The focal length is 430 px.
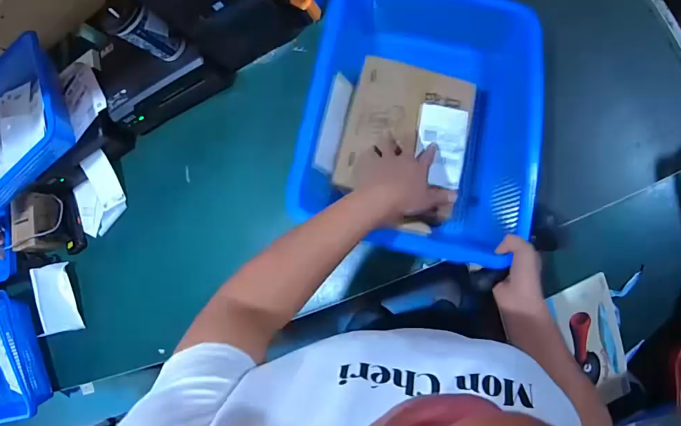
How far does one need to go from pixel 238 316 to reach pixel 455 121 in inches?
17.89

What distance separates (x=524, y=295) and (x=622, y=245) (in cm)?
29.1

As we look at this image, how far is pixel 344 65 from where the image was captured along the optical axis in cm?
68.9

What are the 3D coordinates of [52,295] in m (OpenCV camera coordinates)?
(-0.714, 0.205, 0.878)

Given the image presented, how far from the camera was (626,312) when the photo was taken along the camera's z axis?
64.0 cm

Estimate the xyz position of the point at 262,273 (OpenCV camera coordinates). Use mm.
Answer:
(-80, 62, 435)

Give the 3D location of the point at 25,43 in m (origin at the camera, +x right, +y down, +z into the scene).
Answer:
(-0.745, -0.438, 0.778)

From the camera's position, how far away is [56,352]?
90.5cm

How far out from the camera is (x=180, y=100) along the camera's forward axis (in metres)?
0.83

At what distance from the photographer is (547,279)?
0.61 meters

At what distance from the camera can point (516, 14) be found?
2.058ft

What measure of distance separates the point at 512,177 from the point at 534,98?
0.13m

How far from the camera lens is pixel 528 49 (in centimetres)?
62.3

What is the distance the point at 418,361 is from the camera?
311 millimetres

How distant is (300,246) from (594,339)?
20.97 inches

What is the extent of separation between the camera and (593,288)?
0.62 metres
